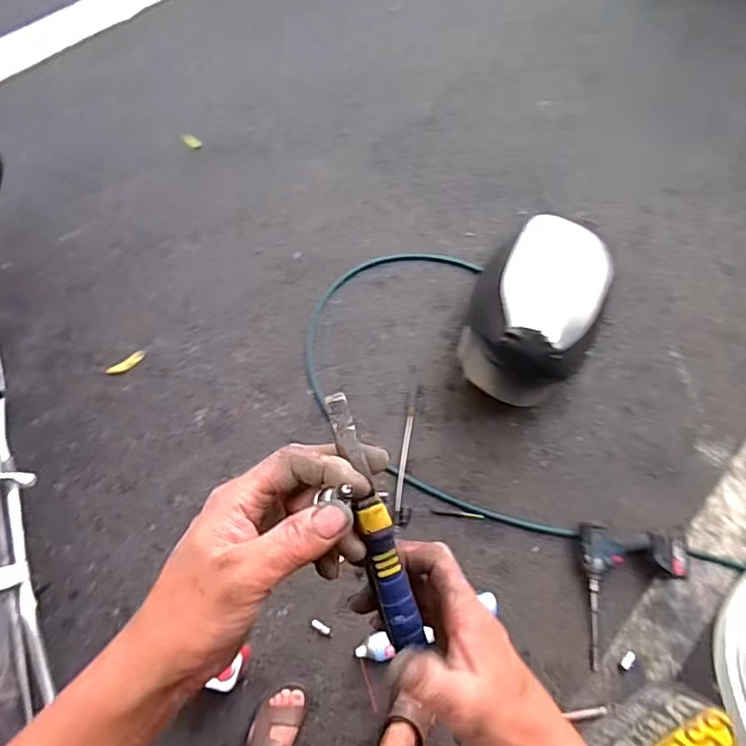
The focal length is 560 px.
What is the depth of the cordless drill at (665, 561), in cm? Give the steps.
Opposite edges: (592, 523), (593, 672)
Physical span across the line of sight ≈ 34.6 cm
Apparent span = √((593 - 592)² + (672 - 523)²) = 149 px
Distance from the camera = focal length × physical span / apparent span = 560 × 34.6 / 149 = 130.0 cm
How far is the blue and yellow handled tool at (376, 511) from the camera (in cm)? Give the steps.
Opposite edges: (335, 393), (410, 646)
Physical span across the line of sight ≈ 14.8 cm
Apparent span = √((410 - 335)² + (646 - 393)²) = 264 px
Distance from the camera = focal length × physical span / apparent span = 560 × 14.8 / 264 = 31.4 cm
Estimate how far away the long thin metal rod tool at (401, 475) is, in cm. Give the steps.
Opposite edges: (413, 390), (399, 528)
Physical span across the line of sight ≈ 35.0 cm
Apparent span = √((413 - 399)² + (528 - 390)²) = 139 px
Distance from the camera = focal length × physical span / apparent span = 560 × 35.0 / 139 = 141.0 cm
